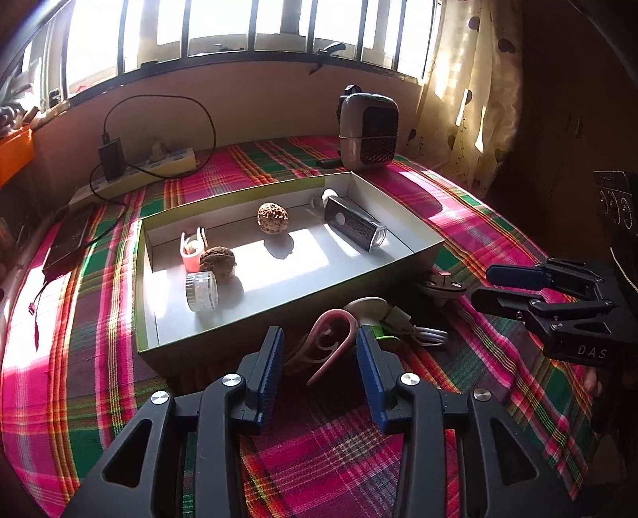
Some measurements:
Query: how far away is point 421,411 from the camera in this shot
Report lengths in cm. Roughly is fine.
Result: 6
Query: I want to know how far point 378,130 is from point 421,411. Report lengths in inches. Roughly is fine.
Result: 15
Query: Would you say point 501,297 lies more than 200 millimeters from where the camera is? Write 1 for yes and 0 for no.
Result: 0
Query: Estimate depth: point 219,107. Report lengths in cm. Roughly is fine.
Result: 40
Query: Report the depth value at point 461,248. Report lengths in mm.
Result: 254
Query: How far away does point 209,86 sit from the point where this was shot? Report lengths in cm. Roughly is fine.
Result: 36
